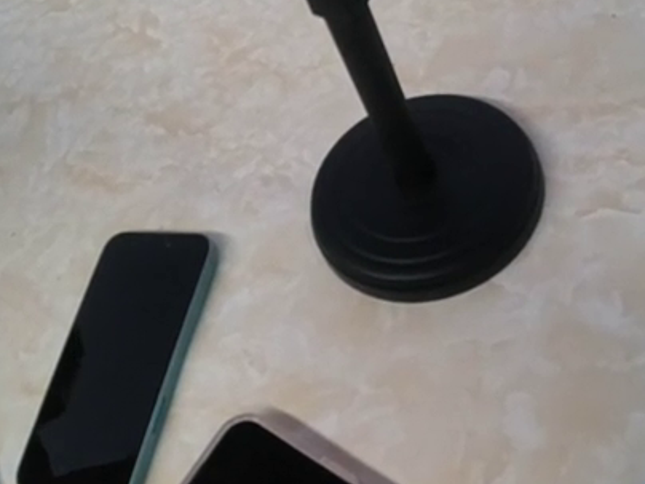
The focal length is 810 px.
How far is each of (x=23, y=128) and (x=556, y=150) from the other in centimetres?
35.6

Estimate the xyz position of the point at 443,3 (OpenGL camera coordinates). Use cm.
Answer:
(6.9, 13.8, -46.0)

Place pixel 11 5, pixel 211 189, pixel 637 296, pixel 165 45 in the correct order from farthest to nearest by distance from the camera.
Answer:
1. pixel 11 5
2. pixel 165 45
3. pixel 211 189
4. pixel 637 296

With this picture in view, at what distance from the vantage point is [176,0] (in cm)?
55.5

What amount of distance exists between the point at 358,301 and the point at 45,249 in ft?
0.664

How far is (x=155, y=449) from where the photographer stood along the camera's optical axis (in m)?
0.365

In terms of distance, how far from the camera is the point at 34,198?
493 mm

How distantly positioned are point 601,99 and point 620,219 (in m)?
0.072

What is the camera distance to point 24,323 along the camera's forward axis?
43.8cm

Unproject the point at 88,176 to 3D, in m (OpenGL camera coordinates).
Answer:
(-0.142, 0.040, -0.485)

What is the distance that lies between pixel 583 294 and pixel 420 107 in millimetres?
129

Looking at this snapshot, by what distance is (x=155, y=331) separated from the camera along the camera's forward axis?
39.1cm

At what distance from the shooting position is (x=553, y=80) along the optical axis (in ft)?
1.318

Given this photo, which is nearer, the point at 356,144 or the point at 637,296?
the point at 637,296

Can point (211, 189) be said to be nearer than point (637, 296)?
No

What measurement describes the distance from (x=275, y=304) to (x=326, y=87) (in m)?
0.138

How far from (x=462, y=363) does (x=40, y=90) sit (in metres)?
0.373

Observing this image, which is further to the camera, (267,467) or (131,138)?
(131,138)

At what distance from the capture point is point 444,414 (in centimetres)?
32.7

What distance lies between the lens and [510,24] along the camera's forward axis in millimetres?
433

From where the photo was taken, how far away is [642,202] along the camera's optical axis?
13.67 inches

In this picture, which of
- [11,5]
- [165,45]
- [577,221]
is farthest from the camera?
[11,5]

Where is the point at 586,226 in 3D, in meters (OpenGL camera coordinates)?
(0.117, 0.007, -0.351)
